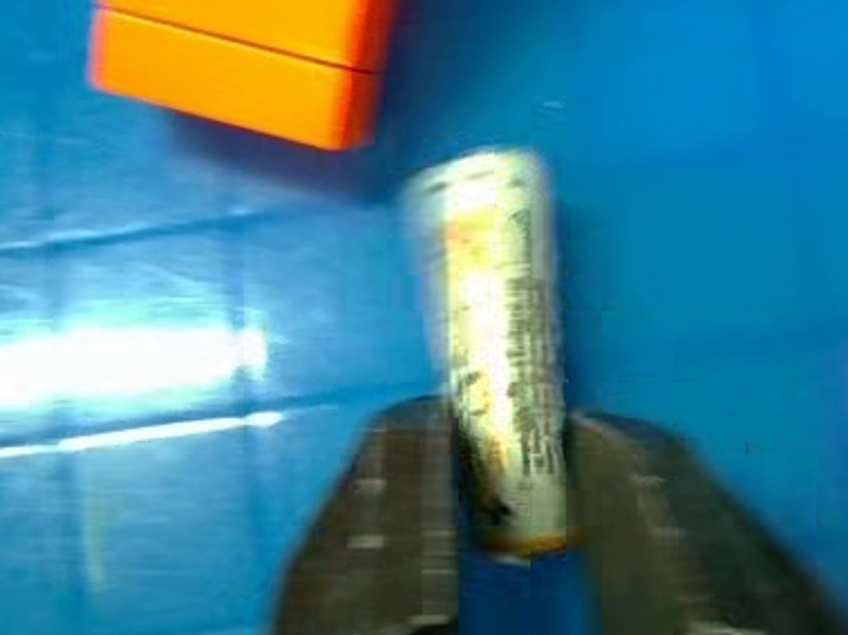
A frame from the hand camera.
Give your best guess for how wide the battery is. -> 15 millimeters.
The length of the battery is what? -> 49 millimeters.
